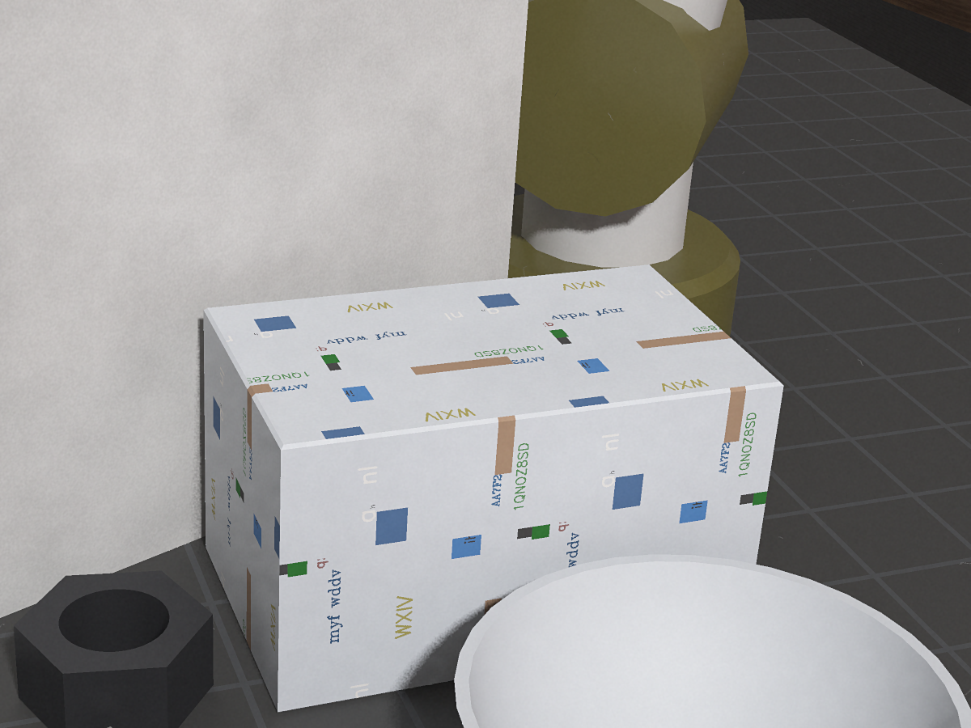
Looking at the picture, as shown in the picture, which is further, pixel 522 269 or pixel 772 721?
pixel 522 269

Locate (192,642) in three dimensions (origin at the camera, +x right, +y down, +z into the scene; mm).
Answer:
(-66, 63, 398)

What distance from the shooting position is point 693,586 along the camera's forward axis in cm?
41.2

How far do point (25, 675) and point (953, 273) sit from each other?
405mm

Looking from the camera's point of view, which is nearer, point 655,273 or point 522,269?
point 655,273

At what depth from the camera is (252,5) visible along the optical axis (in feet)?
1.378

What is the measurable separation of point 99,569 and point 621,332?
146 millimetres

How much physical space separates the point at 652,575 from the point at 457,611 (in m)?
0.046

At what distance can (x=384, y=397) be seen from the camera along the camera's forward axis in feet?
1.310

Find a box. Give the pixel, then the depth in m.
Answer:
(463, 460), 0.395 m

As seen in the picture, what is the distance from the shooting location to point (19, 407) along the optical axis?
41.5 centimetres

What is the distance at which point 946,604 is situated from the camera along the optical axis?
0.466 metres

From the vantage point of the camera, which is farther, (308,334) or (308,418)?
(308,334)

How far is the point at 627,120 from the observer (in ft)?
1.739

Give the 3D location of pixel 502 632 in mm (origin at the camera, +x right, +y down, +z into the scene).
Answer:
(4, 59, 387)

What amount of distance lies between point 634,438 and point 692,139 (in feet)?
0.481

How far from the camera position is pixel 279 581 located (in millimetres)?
391

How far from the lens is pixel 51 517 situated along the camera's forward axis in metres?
0.434
